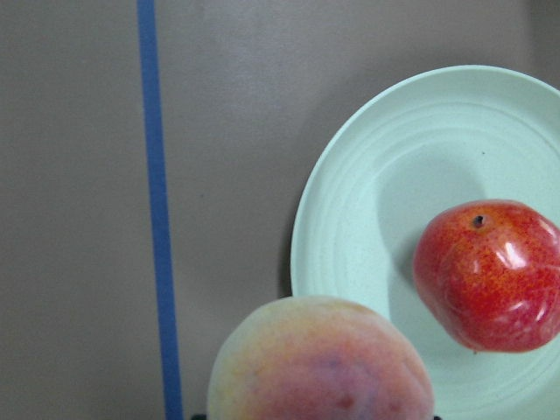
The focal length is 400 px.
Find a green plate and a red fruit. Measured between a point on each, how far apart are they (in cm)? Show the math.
Green plate: at (458, 135), depth: about 26.3 cm
Red fruit: at (486, 266), depth: about 18.8 cm
Gap across the image: about 7.7 cm
Depth gap = 26.3 - 18.8 = 7.5 cm
Distance = sqrt(gap across the image^2 + depth gap^2) = sqrt(7.7^2 + 7.5^2) = 10.7 cm
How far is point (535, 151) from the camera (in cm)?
26.8
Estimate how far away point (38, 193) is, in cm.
23.0
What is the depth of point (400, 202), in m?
0.258
